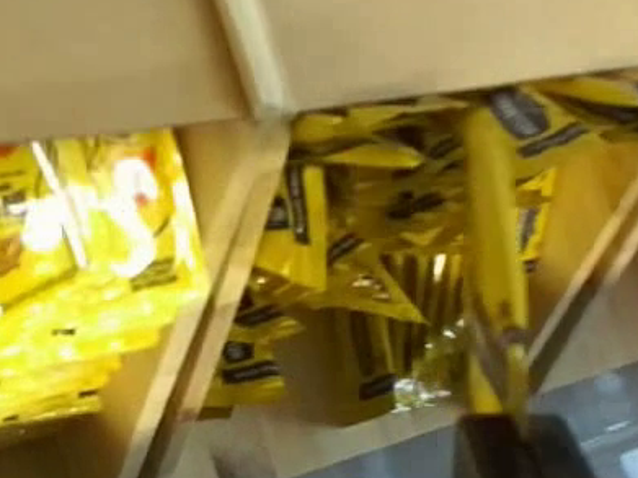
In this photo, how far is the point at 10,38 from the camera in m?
0.234

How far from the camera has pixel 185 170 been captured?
0.907 feet

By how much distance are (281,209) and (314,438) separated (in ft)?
0.453

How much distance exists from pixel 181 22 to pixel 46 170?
4.2 cm

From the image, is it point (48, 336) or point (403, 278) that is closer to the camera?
point (48, 336)

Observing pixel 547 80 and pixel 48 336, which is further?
pixel 547 80

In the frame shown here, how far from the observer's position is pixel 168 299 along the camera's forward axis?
28.1 centimetres

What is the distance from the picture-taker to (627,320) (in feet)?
1.658

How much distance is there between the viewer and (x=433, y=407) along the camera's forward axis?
0.430m

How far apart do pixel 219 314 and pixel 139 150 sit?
5.7 centimetres

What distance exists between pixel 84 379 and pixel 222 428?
0.088m

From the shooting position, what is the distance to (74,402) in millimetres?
326

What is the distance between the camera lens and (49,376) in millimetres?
296

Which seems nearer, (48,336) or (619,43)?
(48,336)

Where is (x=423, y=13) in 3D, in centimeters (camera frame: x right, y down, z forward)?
(2.5, -5.5, 30.2)

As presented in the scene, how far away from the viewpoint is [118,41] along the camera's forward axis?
24.8 cm

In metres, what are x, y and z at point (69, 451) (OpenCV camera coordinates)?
(-0.075, 0.063, 0.351)

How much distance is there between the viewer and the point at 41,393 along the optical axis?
0.306m

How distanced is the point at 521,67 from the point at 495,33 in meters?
0.011

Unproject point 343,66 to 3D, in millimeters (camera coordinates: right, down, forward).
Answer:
(5, -40, 283)

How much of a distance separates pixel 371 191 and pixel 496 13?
0.194 ft
